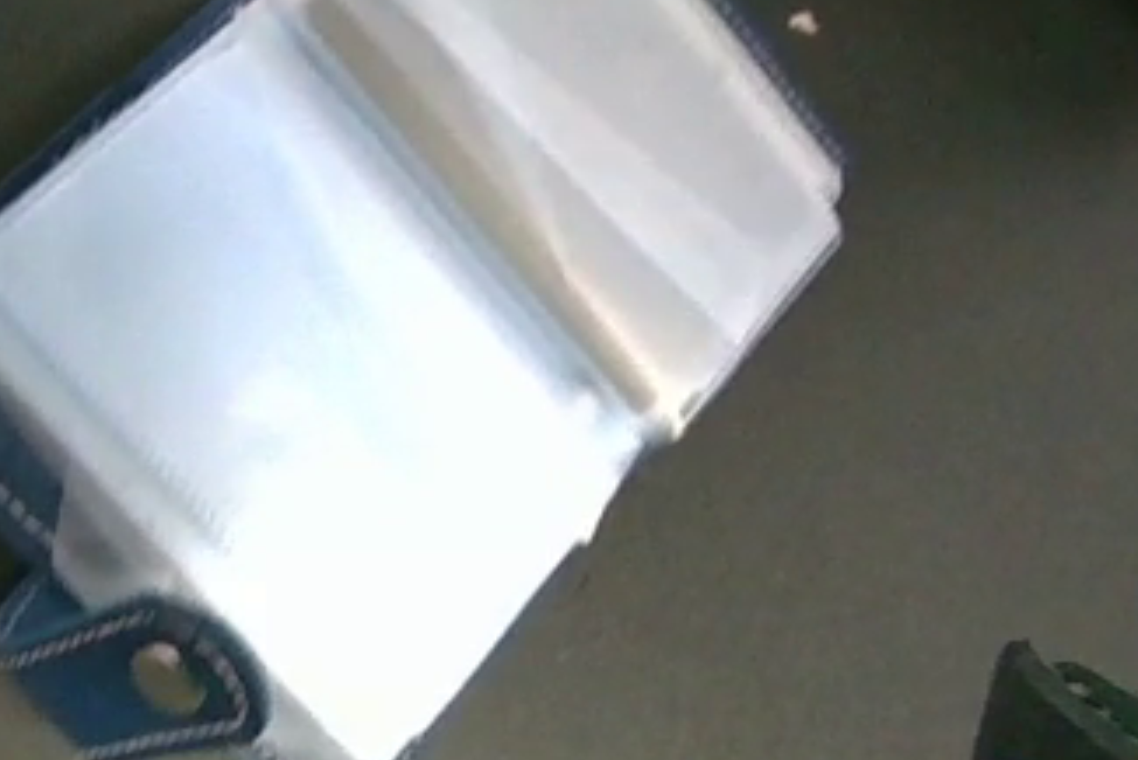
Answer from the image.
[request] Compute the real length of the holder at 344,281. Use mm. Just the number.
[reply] 159
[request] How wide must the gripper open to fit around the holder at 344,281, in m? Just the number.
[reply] 0.100
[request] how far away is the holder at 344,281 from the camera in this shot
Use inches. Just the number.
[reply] 8.2
